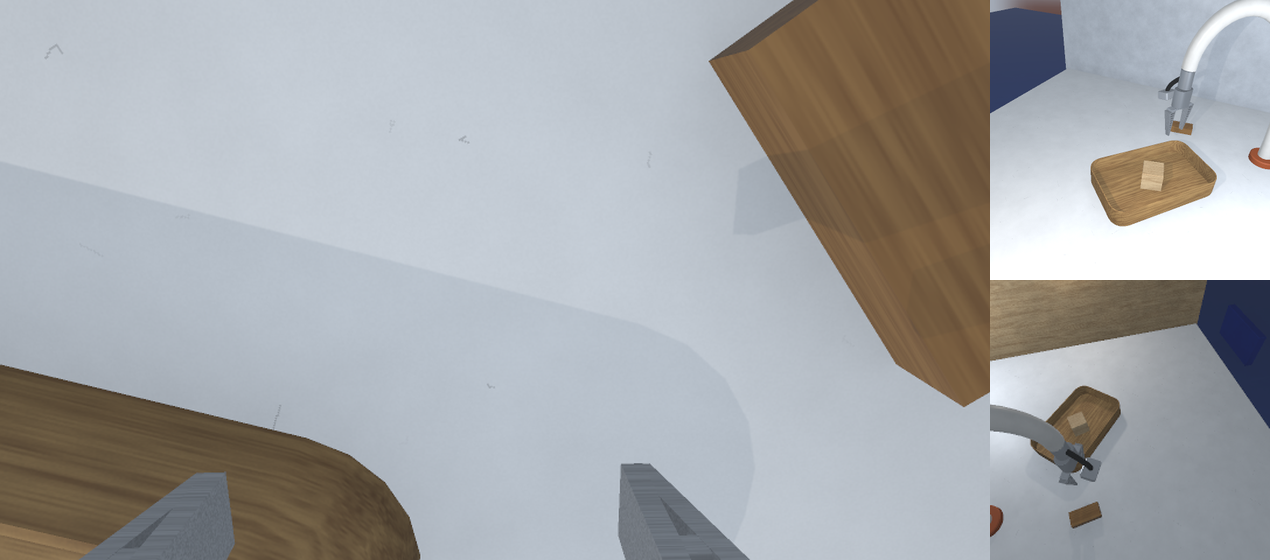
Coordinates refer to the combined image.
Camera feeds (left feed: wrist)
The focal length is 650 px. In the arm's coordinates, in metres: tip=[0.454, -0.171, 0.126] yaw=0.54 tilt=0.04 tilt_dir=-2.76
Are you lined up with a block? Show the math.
Block: pixel (887, 162)
Going straight down, the gripper lands at: (453, 366)
Error right in the image: about 0.086 m
Error up in the image: about 0.051 m
Image right, in the arm's axes = (cos(yaw), sin(yaw)) = (cos(0.54), sin(0.54)) = (0.858, 0.514)
Image up, in the arm's axes = (-sin(yaw), cos(yaw)) = (-0.514, 0.858)
Move = error right * image right + error up * image up = 0.086 * (0.858, 0.514) + 0.051 * (-0.514, 0.858) = (0.048, 0.088) m
Target = tip + move = (0.454, -0.171) + (0.048, 0.088) = (0.502, -0.083) m
Distance to move = sqrt(0.048^2 + 0.088^2) = 0.100 m
Lined up (within 0.02 m)? 0.100 >= 0.02, so no
